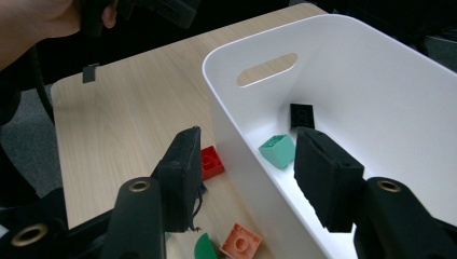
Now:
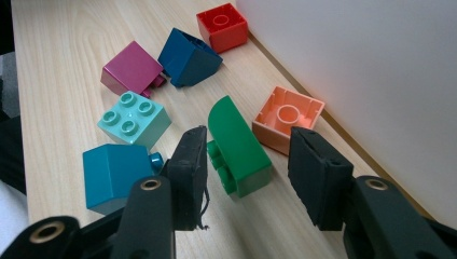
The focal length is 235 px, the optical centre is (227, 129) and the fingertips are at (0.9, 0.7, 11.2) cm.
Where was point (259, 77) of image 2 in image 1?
[229, 201]
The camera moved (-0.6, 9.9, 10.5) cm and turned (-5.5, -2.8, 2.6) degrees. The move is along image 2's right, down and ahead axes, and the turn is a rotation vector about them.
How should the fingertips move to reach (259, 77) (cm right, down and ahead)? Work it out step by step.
In image 1: (229, 201)
Lens distortion: small
Without the rotation = (229, 201) rotated by (5.5, 2.8, -2.6) degrees = (243, 177)
Disparity in y = 177 − 77 = 100 px
Pixels from centre = 177 − 129 = 48 px
Depth = (focal length × move down − pixels from centre × move ahead) ÷ disparity = (235 × 9.9 − 48 × 10.5) ÷ 100 = (2326.5 − 504) ÷ 100 = 1822.5 ÷ 100 = 18.2 cm
Right of the camera = (x − centre x) × depth ÷ focal length = (259 − 227) × 18.2 ÷ 235 = 2.5 cm
Down from the camera = (y − centre y) × depth ÷ focal length = (77 − 129) × 18.2 ÷ 235 = -4.0 cm
From the fingertips = (right, down, depth) − fingertips = (2.5, -4.0, 18.2) − (0.9, 0.7, 11.2) = (1.6, -4.7, 7.0) cm
Between the fingers? no
